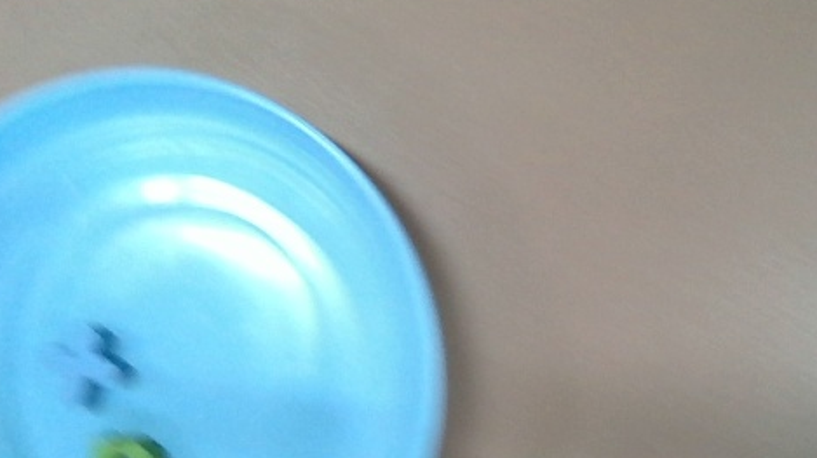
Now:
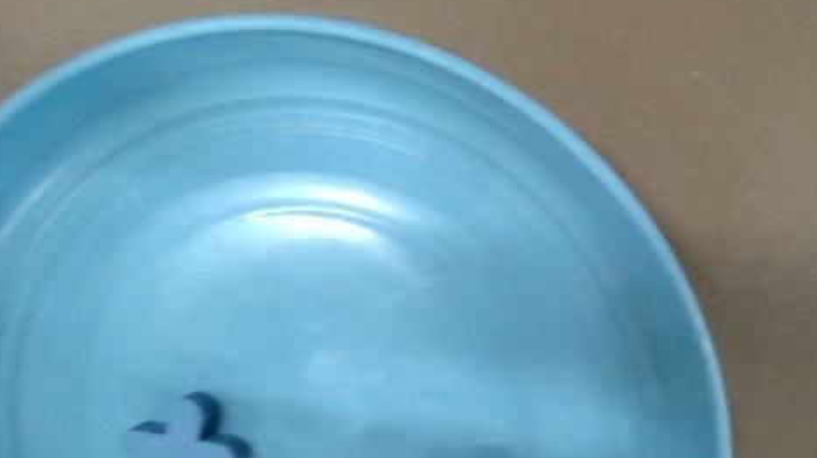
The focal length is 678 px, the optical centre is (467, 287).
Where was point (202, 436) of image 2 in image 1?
[100, 356]
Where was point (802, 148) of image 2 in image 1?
[526, 182]
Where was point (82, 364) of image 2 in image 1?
[22, 298]
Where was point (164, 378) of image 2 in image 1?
[78, 312]
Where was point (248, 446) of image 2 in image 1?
[131, 365]
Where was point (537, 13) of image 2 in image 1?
[356, 82]
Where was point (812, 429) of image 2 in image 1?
[531, 380]
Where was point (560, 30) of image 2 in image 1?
[370, 94]
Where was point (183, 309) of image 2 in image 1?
[98, 262]
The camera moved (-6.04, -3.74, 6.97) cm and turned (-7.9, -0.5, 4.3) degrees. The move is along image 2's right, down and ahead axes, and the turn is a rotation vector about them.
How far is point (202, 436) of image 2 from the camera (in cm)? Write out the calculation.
Match in image 1: (100, 356)
Lens distortion: small
Corrected for the turn = (100, 356) rotated by (7.9, 0.5, -4.3) degrees = (113, 289)
Shift in y = 289 - 436 = -147 px
Pixels from centre = 289 - 287 = 2 px
Depth = (focal length * move down - pixels from centre * move ahead) / shift = (678 * (-3.74) - 2 * 6.97) / (-147) = (-2535.72 - 13.94) / (-147) = -2549.66 / (-147) = 17.3 cm
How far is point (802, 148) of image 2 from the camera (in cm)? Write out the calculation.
Match in image 1: (526, 182)
Lens distortion: small
Corrected for the turn = (526, 182) rotated by (7.9, 0.5, -4.3) degrees = (522, 79)
Shift in x = 522 - 802 = -280 px
Pixels from centre = 522 - 467 = 55 px
Depth = (focal length * move right - pixels from centre * move ahead) / shift = (678 * (-6.04) - 55 * 6.97) / (-280) = (-4095.12 - 383.35) / (-280) = -4478.47 / (-280) = 16.0 cm
